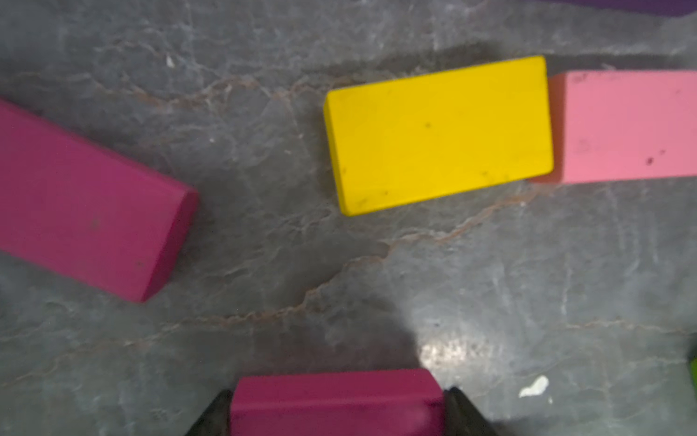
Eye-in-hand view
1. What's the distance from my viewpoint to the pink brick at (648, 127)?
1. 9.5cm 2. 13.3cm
1
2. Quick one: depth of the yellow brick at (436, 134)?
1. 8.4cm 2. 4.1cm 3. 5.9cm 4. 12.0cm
1
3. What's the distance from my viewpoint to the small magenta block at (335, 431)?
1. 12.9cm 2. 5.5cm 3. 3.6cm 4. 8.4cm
4
